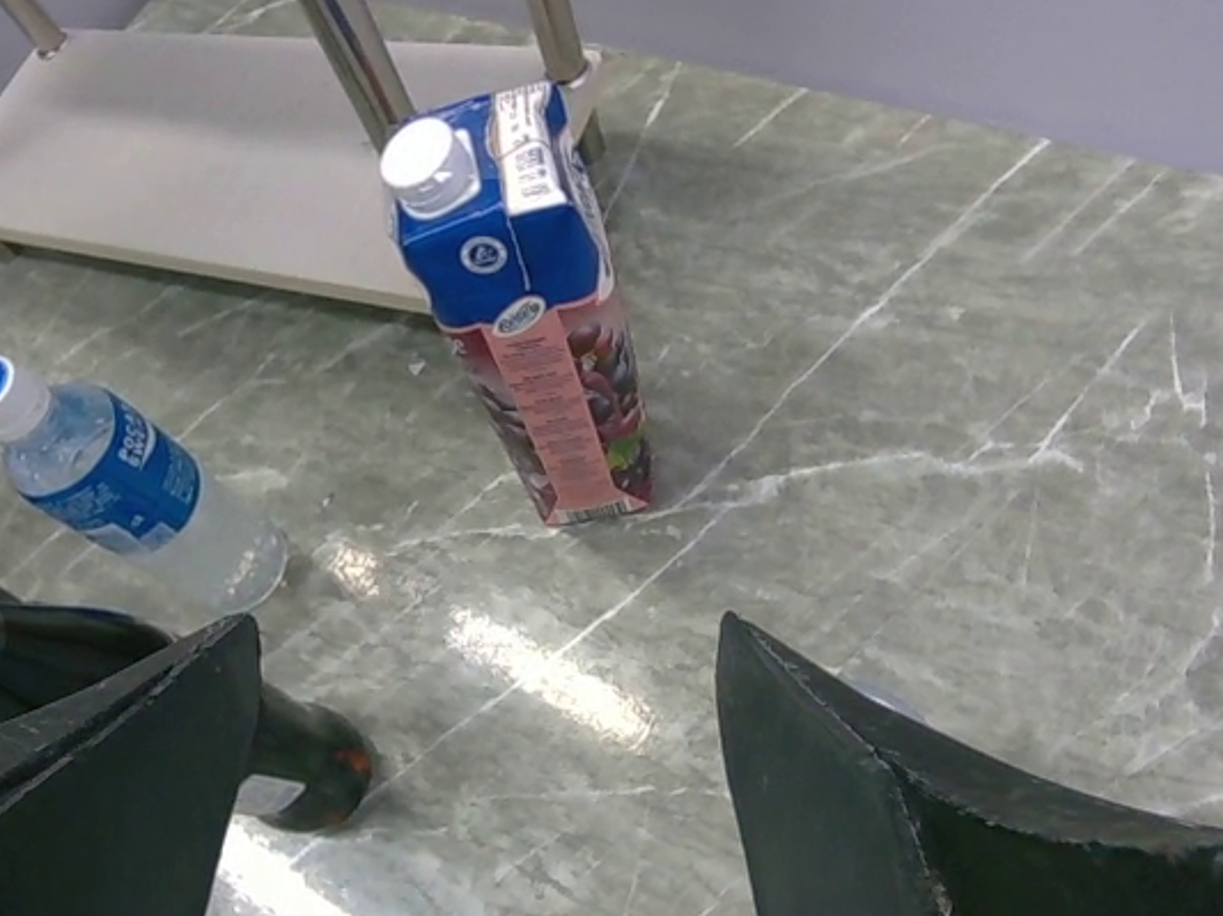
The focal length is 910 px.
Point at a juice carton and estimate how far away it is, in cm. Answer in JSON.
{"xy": [501, 230], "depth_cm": 30.8}
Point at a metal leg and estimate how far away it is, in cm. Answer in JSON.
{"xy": [347, 47], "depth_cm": 36.7}
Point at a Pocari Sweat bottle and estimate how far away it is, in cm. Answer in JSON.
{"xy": [88, 460], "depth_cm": 39.8}
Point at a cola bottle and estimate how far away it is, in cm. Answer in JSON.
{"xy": [5, 657], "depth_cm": 27.3}
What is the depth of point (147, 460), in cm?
42.3
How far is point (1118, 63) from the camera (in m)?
0.470
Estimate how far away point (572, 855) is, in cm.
43.3
